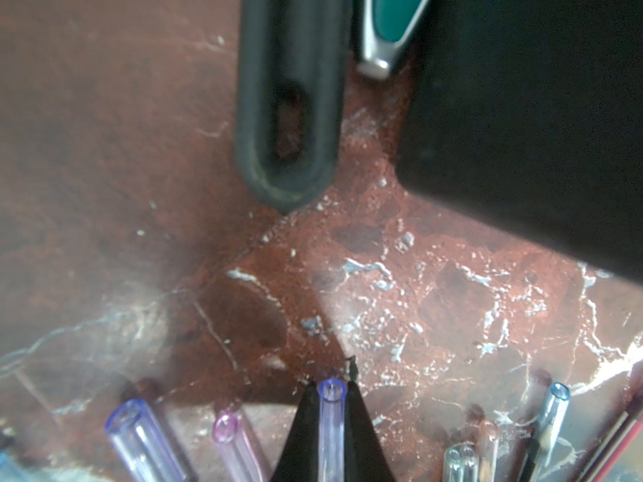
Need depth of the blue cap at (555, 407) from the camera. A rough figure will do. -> 14 cm.
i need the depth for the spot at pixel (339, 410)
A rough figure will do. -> 10 cm.
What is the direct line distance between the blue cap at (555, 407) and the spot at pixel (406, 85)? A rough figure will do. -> 17 cm.
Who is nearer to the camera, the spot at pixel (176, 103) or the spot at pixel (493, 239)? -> The spot at pixel (176, 103).
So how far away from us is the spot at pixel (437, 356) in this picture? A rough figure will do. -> 11 cm.
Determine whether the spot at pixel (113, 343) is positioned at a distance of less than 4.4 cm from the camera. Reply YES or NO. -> NO.
